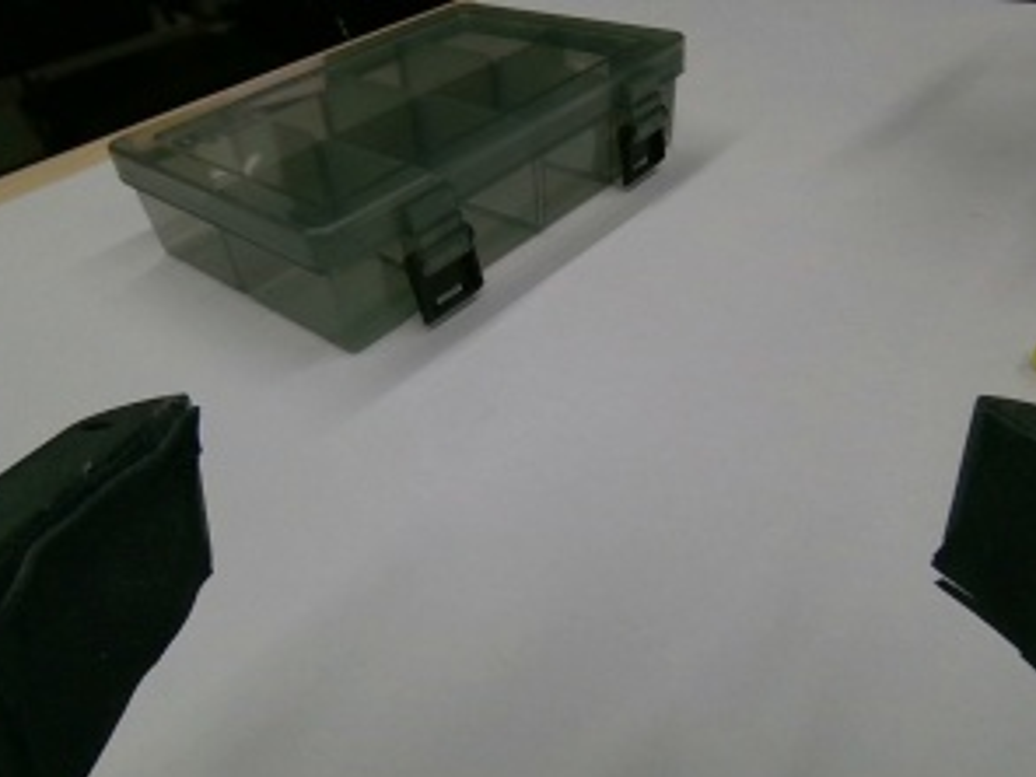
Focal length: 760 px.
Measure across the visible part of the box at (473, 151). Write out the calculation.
True span ~ 21.4 cm
Edges: (189, 265), (680, 69)
Span in the image = sqrt((680 - 189)**2 + (265 - 69)**2) = 529 px
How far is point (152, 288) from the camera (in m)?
0.294
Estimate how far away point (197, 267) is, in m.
0.299
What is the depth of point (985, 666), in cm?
15.3
